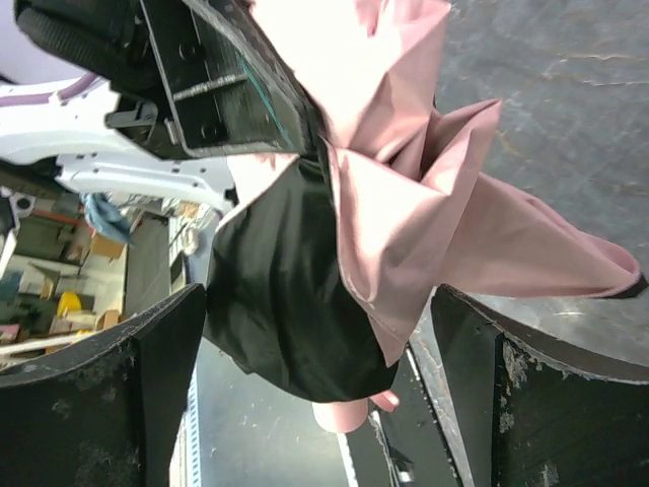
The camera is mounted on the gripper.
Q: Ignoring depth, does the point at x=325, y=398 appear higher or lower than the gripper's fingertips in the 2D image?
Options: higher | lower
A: lower
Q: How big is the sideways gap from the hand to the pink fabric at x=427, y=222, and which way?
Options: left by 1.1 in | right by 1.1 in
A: right by 1.1 in
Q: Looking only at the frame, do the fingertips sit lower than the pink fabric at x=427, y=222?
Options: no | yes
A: yes
